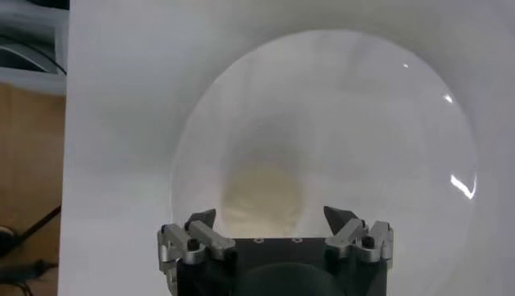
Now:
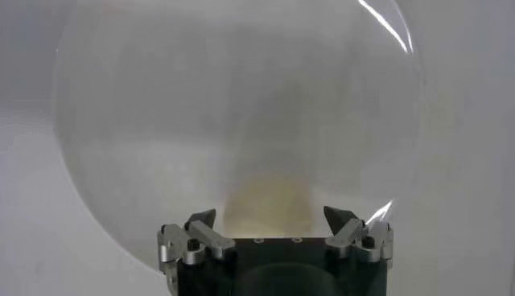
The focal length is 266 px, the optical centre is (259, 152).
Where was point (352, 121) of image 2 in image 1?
[407, 199]
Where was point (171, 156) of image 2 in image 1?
[253, 225]
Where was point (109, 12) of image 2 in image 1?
[217, 113]
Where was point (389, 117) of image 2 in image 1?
[441, 197]
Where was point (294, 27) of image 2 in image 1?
[364, 120]
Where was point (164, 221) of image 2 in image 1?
hidden
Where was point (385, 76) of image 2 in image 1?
[440, 162]
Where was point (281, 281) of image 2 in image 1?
on the gripper
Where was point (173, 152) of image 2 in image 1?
[255, 221]
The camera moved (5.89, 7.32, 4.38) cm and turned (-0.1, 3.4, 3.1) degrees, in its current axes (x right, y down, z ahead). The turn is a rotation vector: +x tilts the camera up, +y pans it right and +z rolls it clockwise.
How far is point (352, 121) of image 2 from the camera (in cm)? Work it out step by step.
Same point in image 1: (407, 199)
Lens distortion: small
Corrected for the turn = (407, 199) rotated by (0.1, -3.4, -3.1) degrees = (389, 190)
Parallax in y = 190 − 121 = 69 px
Pixels from centre = 190 − 152 = 38 px
Depth = (focal length × move down − pixels from centre × move ahead) ÷ parallax = (266 × 7.32 − 38 × 4.38) ÷ 69 = (1947.12 − 166.44) ÷ 69 = 1780.68 ÷ 69 = 25.8 cm
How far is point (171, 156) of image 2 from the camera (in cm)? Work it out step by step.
Same point in image 1: (253, 225)
Lens distortion: small
Corrected for the turn = (253, 225) rotated by (0.1, -3.4, -3.1) degrees = (241, 225)
Parallax in x = 241 − 171 = 70 px
Pixels from centre = 241 − 259 = -18 px
Depth = (focal length × move right − pixels from centre × move ahead) ÷ parallax = (266 × 5.89 − (-18) × 4.38) ÷ 70 = (1566.74 − (-78.84)) ÷ 70 = 1645.58 ÷ 70 = 23.5 cm
